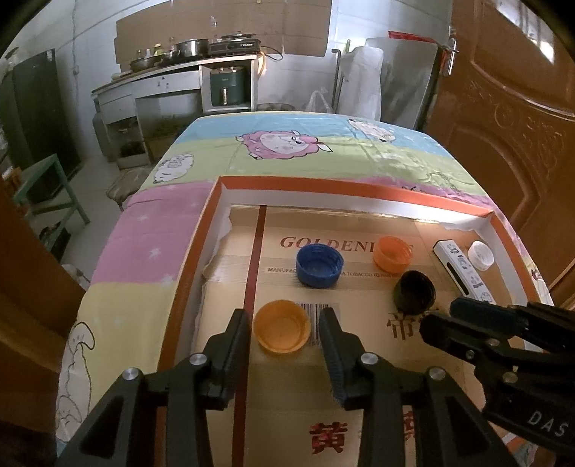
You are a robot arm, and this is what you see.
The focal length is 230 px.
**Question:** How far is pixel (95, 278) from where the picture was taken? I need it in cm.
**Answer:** It's 14.2 cm away.

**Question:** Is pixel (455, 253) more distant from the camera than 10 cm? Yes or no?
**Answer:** yes

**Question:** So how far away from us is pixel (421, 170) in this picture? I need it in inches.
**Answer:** It's 11.7 in away.

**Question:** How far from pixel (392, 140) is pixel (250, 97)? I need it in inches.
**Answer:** It's about 51.7 in.

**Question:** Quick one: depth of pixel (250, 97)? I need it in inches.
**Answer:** Roughly 53.5 in.

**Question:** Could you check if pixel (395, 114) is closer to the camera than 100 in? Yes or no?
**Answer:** yes

